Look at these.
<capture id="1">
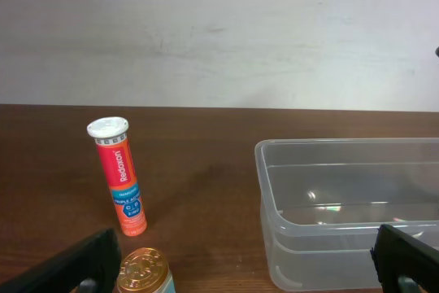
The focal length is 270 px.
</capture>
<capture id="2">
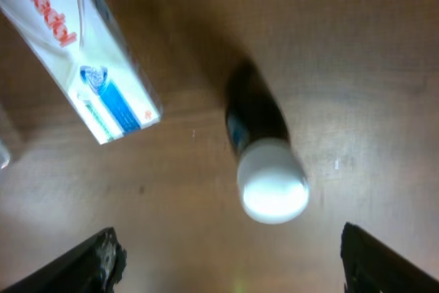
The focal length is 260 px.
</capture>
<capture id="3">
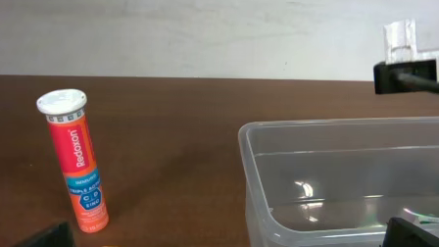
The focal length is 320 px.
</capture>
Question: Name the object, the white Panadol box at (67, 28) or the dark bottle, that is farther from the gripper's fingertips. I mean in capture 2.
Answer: the white Panadol box

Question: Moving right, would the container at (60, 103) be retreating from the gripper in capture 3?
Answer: no

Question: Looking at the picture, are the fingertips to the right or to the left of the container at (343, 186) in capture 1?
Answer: left

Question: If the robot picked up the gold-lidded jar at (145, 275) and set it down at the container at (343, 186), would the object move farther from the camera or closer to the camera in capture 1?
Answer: farther

